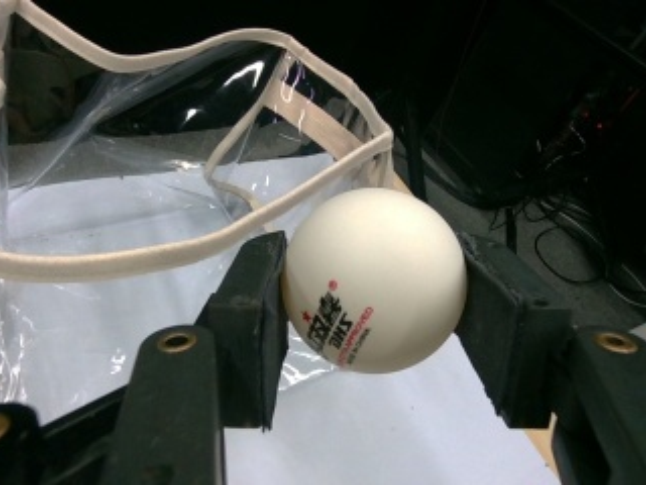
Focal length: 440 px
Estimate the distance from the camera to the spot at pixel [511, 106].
53.9 inches

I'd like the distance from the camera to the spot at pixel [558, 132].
63.7 inches

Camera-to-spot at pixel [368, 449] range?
12.9 inches

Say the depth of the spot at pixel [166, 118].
14.3 inches

